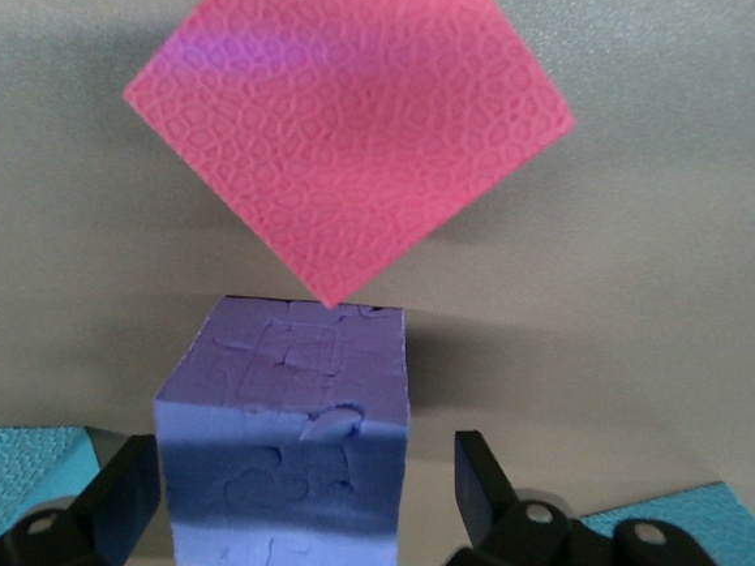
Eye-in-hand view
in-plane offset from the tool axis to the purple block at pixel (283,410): left 0.003 metres, then up 0.028 metres
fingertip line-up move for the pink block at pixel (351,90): right 0.012 metres, then up 0.097 metres
